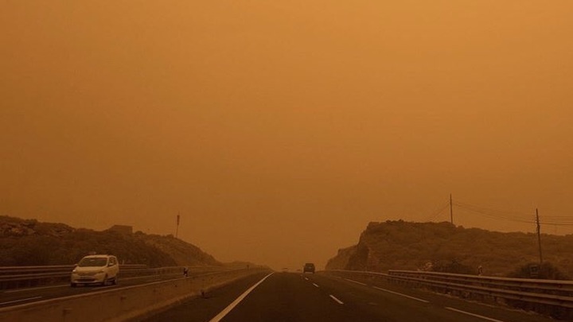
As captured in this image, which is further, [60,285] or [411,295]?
[60,285]

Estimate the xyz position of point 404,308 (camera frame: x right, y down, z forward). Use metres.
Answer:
(3.95, 4.93, 17.89)

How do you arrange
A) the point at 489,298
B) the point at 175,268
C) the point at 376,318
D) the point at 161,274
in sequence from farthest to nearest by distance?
the point at 175,268 > the point at 161,274 > the point at 489,298 > the point at 376,318

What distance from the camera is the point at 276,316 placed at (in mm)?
14961

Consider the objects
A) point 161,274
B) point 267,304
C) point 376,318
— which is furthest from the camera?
point 161,274

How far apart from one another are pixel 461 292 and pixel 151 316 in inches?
656

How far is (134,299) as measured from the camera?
44.3ft

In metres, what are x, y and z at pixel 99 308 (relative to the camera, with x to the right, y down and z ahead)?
(-3.66, 2.88, 10.48)

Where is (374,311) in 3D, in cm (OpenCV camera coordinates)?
(271, 464, 1650)

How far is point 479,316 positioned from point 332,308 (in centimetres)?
445

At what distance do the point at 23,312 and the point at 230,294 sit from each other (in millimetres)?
17222

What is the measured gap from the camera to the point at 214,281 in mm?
28781

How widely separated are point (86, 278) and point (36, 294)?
5.08m

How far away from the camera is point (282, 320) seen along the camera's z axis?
13828mm

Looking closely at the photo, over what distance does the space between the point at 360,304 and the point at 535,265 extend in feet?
41.7

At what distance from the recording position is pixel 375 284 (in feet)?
123

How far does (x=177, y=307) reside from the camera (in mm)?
17359

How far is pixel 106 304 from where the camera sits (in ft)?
36.0

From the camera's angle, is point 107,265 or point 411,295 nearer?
point 411,295

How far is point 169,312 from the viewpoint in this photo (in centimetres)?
1541

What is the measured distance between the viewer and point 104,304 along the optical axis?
10852 millimetres

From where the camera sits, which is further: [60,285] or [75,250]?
[75,250]

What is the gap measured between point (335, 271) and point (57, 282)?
36.2m
